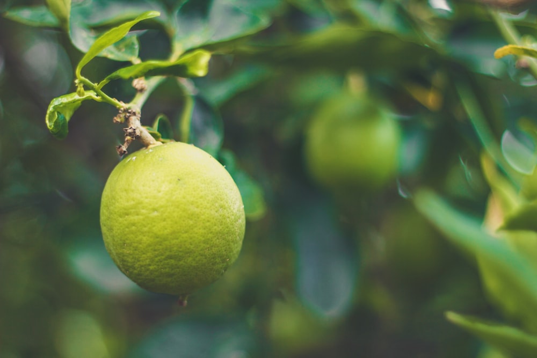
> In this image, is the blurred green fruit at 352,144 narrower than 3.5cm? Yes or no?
no
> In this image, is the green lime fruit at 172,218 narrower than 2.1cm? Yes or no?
no
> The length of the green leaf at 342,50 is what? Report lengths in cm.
I'd guess 10.6cm.
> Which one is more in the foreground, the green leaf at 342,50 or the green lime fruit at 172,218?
It looks like the green lime fruit is nearer.
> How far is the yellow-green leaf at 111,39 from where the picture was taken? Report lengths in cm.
Somewhere near 24.5cm.
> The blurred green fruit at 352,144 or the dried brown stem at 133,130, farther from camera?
The blurred green fruit is more distant.
